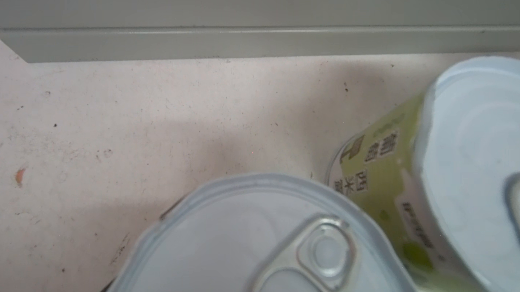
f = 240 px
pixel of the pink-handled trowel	Not in the image.
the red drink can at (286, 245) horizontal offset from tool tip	Not visible.
